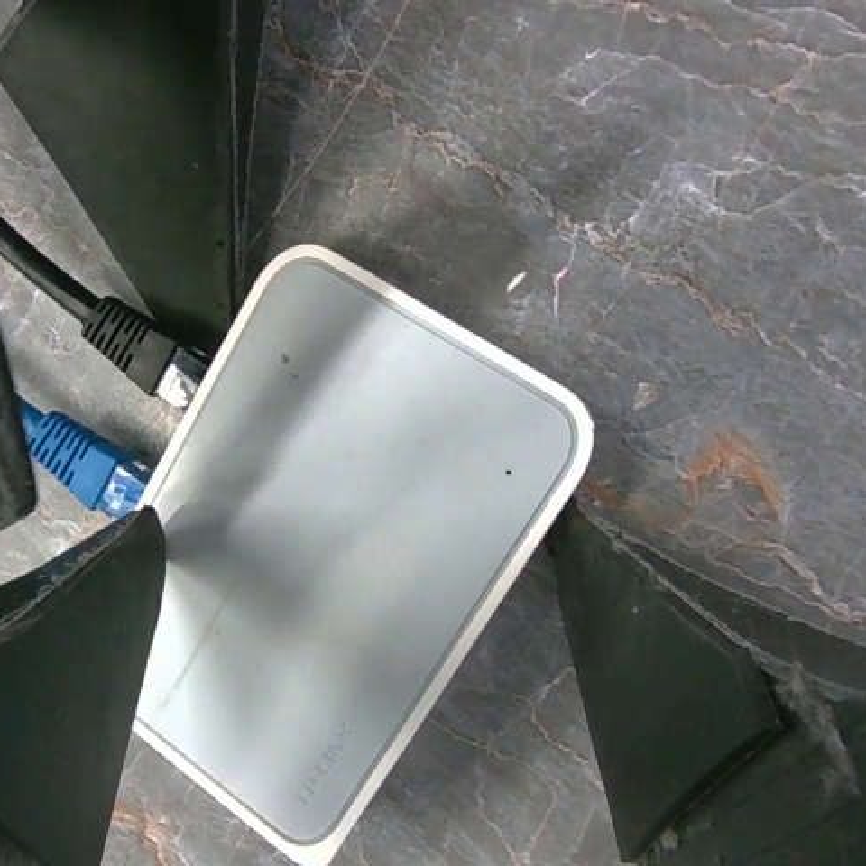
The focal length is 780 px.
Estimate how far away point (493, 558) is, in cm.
13.6
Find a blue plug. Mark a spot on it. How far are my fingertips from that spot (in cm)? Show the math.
Where the fingertips would meet: at (359, 523), depth ≈ 15.0 cm
Blue plug: at (92, 468), depth ≈ 17.2 cm
Forward = object depth − fingertip depth = 17.2 − 15.0 = 2.2 cm
Right of the fingertips ≈ -5.9 cm
Down from the fingertips ≈ -1.0 cm
Distance = √(forward² + right² + down²) = √(2.2² + (-5.9)² + (-1.0)²) = 6.4 cm
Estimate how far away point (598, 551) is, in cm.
12.5
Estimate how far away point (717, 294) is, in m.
0.144
